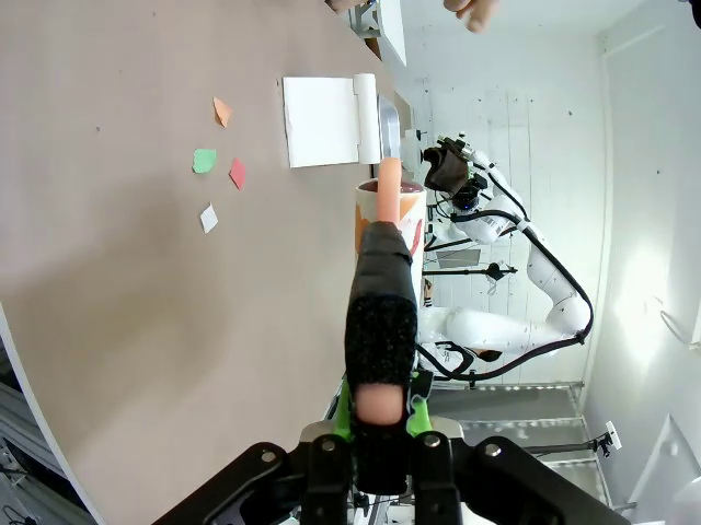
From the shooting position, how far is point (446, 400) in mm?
4409

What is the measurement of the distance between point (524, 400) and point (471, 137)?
3.05 metres

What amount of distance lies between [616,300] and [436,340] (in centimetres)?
328.8

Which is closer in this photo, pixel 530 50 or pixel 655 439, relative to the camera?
pixel 655 439

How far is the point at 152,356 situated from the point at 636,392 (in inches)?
146.07

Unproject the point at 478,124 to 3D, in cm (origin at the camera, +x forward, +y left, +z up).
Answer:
(376.2, -130.8, 148.4)

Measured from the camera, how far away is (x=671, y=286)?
7.416 ft

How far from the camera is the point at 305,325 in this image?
1.544 feet

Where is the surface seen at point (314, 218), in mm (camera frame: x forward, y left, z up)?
(506, 46, 65)

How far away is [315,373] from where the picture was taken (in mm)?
503

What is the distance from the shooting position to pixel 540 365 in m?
4.30

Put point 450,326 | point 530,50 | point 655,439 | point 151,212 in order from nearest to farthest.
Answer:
point 151,212 → point 450,326 → point 655,439 → point 530,50

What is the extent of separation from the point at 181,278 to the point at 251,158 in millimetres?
143

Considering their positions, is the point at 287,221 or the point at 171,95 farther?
the point at 287,221

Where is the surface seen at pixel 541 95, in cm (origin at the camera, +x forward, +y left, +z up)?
(346.9, -194.7, 176.4)

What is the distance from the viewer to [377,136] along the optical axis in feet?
1.47

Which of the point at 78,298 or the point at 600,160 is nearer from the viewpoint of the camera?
the point at 78,298

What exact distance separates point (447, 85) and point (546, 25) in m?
1.28

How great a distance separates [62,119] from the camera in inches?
5.94

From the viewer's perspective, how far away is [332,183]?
0.58 metres

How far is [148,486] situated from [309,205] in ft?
1.21

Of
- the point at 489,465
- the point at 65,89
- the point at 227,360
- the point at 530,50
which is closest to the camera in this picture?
the point at 489,465

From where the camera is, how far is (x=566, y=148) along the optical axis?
3.54 meters
